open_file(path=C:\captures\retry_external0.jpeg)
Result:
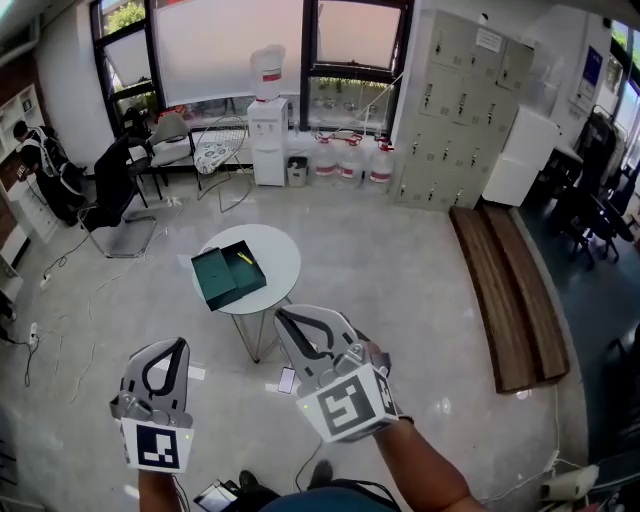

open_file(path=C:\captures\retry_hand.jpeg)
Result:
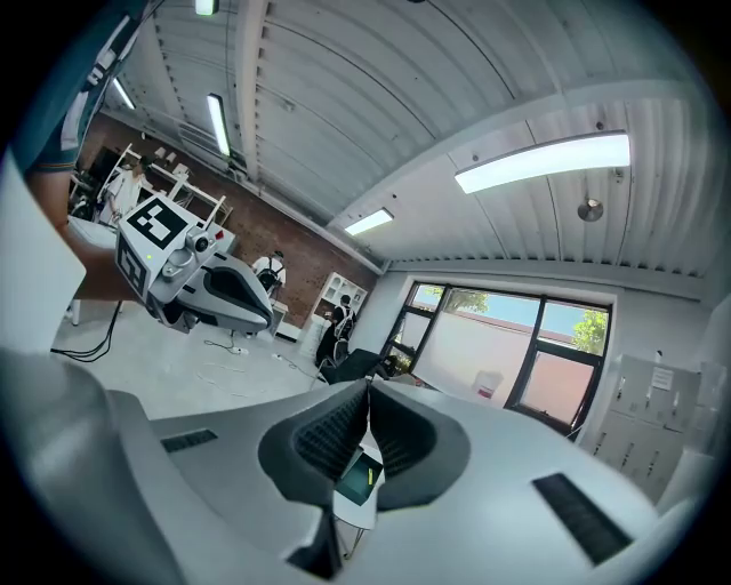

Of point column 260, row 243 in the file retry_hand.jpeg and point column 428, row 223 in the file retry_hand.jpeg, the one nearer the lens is point column 428, row 223 in the file retry_hand.jpeg.
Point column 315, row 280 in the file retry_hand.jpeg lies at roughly 6.2 meters from the camera.
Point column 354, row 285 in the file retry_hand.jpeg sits 6.5 meters from the camera.
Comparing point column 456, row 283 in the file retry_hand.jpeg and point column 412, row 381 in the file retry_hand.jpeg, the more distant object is point column 456, row 283 in the file retry_hand.jpeg.
